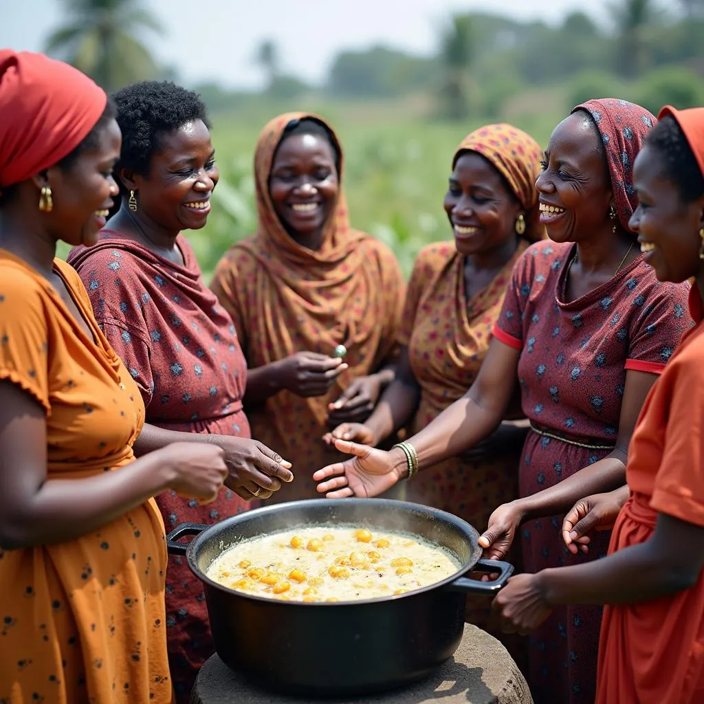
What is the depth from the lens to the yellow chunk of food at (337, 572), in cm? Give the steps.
Edges: (328, 572), (350, 573)
Real size across the view ≈ 7.3 cm
Apparent size = sqrt((350 - 328)^2 + (573 - 572)^2) = 22 px
Focal length ≈ 850 px
Depth = focal length * real size / apparent size = 850 * 7.3 / 22 = 282.0 cm
